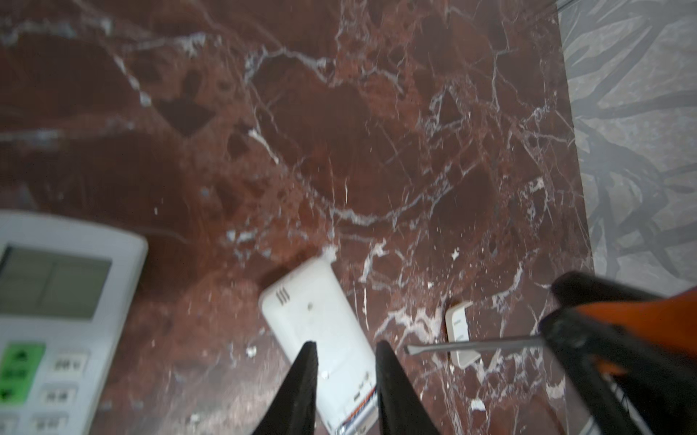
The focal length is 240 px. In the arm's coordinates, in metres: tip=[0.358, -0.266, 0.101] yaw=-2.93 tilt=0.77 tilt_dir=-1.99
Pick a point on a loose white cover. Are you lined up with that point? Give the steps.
Loose white cover: pixel (456, 323)
Where the gripper would land if lowered vertically: (286, 315)
Error right in the image ≈ 0.186 m
Error up in the image ≈ -0.033 m
Image right, in the arm's axes = (cos(yaw), sin(yaw)) = (cos(-2.93), sin(-2.93)) = (-0.978, -0.210)
Image up, in the arm's axes = (-sin(yaw), cos(yaw)) = (0.210, -0.978)
Move = error right × image right + error up × image up = 0.186 × (-0.978, -0.210) + (-0.033) × (0.210, -0.978) = (-0.189, -0.007) m
New position = tip + move = (0.358, -0.266) + (-0.189, -0.007) = (0.169, -0.273) m
Length of the move = √((-0.189)² + (-0.007)²) = 0.189 m
Lined up (within 0.02 m)? 0.189 ≥ 0.02, so no
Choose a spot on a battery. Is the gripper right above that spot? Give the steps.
Battery: pixel (358, 412)
Where the gripper would land if lowered vertically: (286, 315)
Error right in the image ≈ 0.060 m
Error up in the image ≈ -0.074 m
Image right, in the arm's axes = (cos(yaw), sin(yaw)) = (cos(-2.93), sin(-2.93)) = (-0.978, -0.210)
Image up, in the arm's axes = (-sin(yaw), cos(yaw)) = (0.210, -0.978)
Move = error right × image right + error up × image up = 0.060 × (-0.978, -0.210) + (-0.074) × (0.210, -0.978) = (-0.074, 0.060) m
New position = tip + move = (0.358, -0.266) + (-0.074, 0.060) = (0.284, -0.206) m
Length of the move = √((-0.074)² + 0.060²) = 0.095 m
Lined up (within 0.02 m)? 0.095 ≥ 0.02, so no
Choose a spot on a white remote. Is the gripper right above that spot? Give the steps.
White remote: pixel (317, 313)
Where the gripper would land if lowered vertically: (286, 315)
Error right in the image ≈ 0.022 m
Error up in the image ≈ -0.002 m
Image right, in the arm's axes = (cos(yaw), sin(yaw)) = (cos(-2.93), sin(-2.93)) = (-0.978, -0.210)
Image up, in the arm's axes = (-sin(yaw), cos(yaw)) = (0.210, -0.978)
Move = error right × image right + error up × image up = 0.022 × (-0.978, -0.210) + (-0.002) × (0.210, -0.978) = (-0.022, -0.003) m
New position = tip + move = (0.358, -0.266) + (-0.022, -0.003) = (0.336, -0.269) m
Length of the move = √((-0.022)² + (-0.003)²) = 0.022 m
Lined up (within 0.02 m)? 0.022 ≥ 0.02, so no
